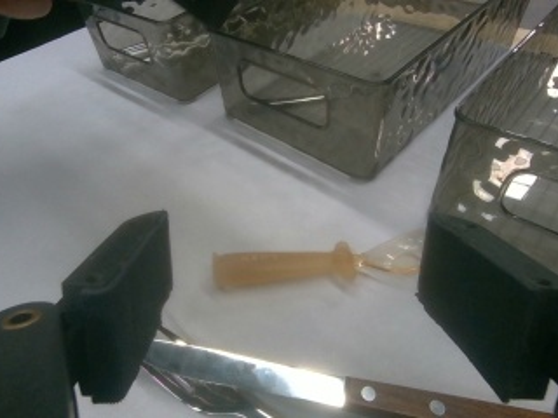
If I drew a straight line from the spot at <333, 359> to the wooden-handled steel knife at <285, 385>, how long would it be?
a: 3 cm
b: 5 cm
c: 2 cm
a

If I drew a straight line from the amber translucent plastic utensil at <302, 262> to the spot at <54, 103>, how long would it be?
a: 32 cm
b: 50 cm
a

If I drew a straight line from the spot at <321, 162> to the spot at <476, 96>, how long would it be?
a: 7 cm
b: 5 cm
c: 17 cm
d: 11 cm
d

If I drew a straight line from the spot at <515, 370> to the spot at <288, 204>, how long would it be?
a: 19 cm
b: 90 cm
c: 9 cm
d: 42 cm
a

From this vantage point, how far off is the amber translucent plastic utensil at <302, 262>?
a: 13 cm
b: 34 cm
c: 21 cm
c

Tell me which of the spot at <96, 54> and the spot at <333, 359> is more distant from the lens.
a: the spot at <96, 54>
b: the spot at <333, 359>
a

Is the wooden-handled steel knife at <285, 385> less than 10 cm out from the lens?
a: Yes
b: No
b

